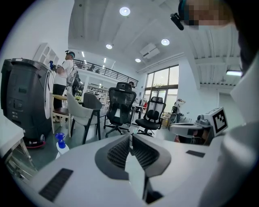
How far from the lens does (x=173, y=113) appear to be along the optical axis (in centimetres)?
238.7

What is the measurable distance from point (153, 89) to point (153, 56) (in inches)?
108.83

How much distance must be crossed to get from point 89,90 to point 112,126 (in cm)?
481.8

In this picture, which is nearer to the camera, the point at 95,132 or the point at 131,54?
the point at 95,132

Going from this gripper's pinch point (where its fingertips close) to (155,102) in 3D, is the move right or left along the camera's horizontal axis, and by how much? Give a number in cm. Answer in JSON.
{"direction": "right", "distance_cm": 70.5}

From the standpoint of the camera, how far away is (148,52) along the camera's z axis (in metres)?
3.44

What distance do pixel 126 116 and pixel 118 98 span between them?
38.6cm

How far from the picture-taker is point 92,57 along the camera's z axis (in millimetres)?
4257

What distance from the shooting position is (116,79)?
5457mm

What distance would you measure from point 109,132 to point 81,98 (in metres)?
4.65

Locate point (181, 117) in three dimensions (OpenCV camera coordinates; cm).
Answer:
(266.1, 71.4, 256.4)

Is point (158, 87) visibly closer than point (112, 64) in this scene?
Yes

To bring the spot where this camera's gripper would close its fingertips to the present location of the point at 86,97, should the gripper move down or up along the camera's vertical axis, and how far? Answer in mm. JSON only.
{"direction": "up", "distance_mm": 177}

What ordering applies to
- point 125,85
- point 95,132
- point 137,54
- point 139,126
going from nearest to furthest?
point 125,85 → point 95,132 → point 139,126 → point 137,54

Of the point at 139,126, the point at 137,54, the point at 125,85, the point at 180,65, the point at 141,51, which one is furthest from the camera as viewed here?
the point at 137,54

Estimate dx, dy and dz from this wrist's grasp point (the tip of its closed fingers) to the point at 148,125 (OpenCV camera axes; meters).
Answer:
(0.373, 0.384, 1.089)

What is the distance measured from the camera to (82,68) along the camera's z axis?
4.16 m

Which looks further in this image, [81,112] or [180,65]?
[180,65]

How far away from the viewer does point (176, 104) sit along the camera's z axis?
2.35 meters

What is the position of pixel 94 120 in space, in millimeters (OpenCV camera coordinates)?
(-496, 228, 772)

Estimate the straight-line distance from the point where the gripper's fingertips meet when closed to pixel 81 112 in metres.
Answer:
0.75

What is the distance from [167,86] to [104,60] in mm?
5986

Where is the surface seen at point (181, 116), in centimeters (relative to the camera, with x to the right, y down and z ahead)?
(241.9, 56.8, 231.2)

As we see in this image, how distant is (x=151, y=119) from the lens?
1605 millimetres

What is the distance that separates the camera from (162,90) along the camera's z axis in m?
4.18

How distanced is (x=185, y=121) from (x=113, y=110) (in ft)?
11.19

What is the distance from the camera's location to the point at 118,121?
1119 mm
